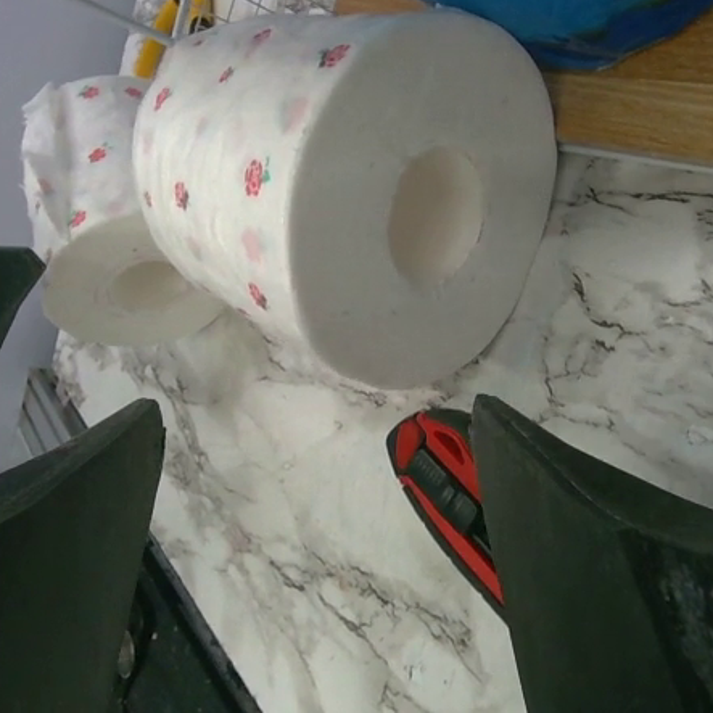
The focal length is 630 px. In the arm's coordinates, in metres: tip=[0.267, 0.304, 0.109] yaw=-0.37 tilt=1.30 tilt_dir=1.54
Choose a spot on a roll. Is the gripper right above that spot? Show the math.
Roll: pixel (345, 174)
Spot straight below the gripper: (545, 436)
Offset right in the image: about 0.009 m (measured in the arm's xy plane; from this camera angle, the point appears left of the landing spot)
Offset up in the image: about 0.060 m
Image right, in the arm's axes = (cos(yaw), sin(yaw)) = (cos(-0.37), sin(-0.37)) = (0.932, -0.362)
Image up, in the arm's axes = (-sin(yaw), cos(yaw)) = (0.362, 0.932)
Move = offset right * image right + offset up * image up = 0.009 * (0.932, -0.362) + 0.060 * (0.362, 0.932) = (0.030, 0.053) m
Goal = tip + move = (0.267, 0.304) + (0.030, 0.053) = (0.297, 0.357) m
Distance to move = sqrt(0.030^2 + 0.053^2) = 0.061 m
Lined up (within 0.02 m)? 0.061 >= 0.02, so no
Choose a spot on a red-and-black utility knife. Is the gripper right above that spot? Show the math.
Red-and-black utility knife: pixel (427, 446)
Spot straight below the gripper: (545, 436)
Offset right in the image: about -0.036 m
Offset up in the image: about -0.001 m
Image right, in the arm's axes = (cos(yaw), sin(yaw)) = (cos(-0.37), sin(-0.37)) = (0.932, -0.362)
Image up, in the arm's axes = (-sin(yaw), cos(yaw)) = (0.362, 0.932)
Move = offset right * image right + offset up * image up = -0.036 * (0.932, -0.362) + (-0.001) * (0.362, 0.932) = (-0.034, 0.012) m
Goal = tip + move = (0.267, 0.304) + (-0.034, 0.012) = (0.233, 0.316) m
Distance to move = sqrt((-0.034)^2 + 0.012^2) = 0.036 m
Lined up (within 0.02 m)? 0.036 >= 0.02, so no
